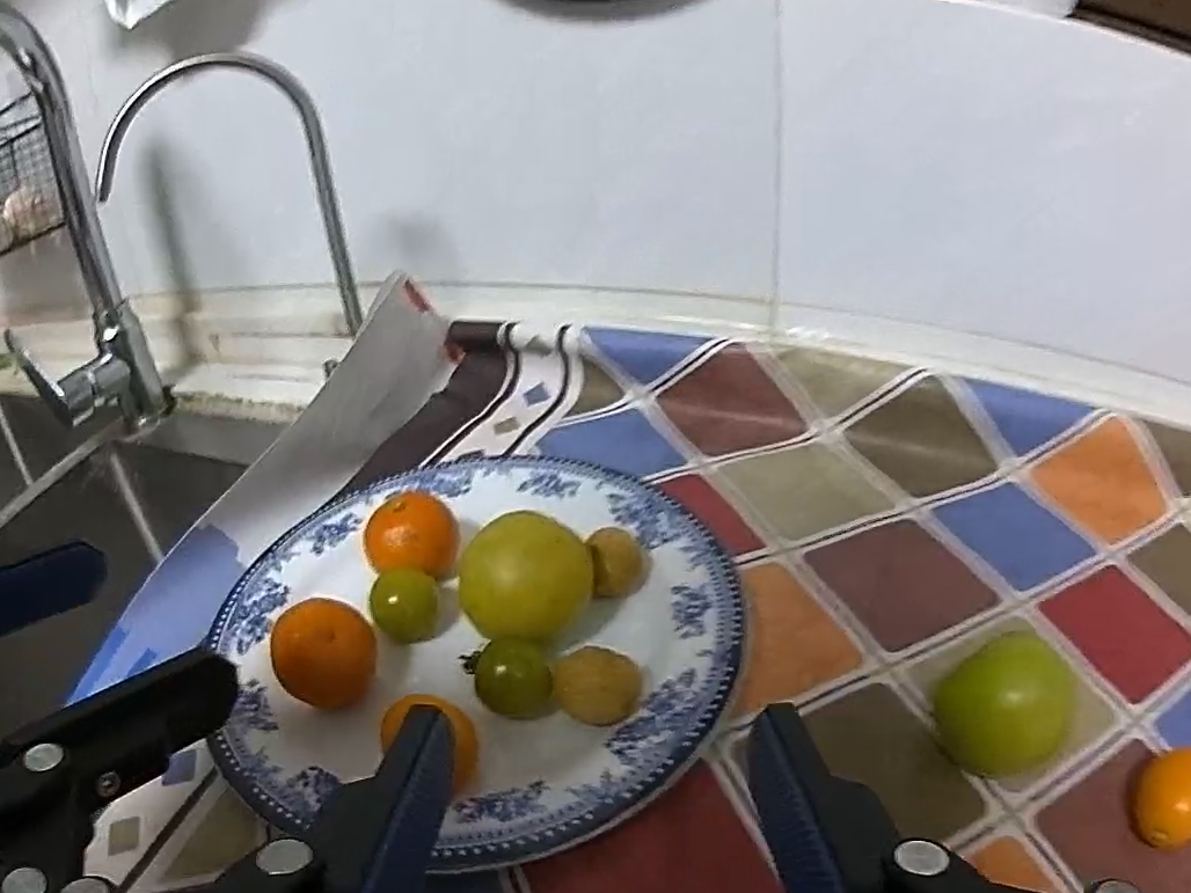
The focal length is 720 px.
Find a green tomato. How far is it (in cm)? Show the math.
Pixel: (401, 600)
Edge pixels: (404, 569), (404, 642)
Span in the image = 642 - 569 = 73 px
True span ≈ 2.9 cm
Depth = focal length * true span / span in the image = 720 * 2.9 / 73 = 28.6 cm
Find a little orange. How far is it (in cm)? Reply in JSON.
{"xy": [414, 527], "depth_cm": 29.0}
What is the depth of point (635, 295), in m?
0.419
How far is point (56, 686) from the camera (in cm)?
29.1
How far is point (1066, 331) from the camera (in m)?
0.327
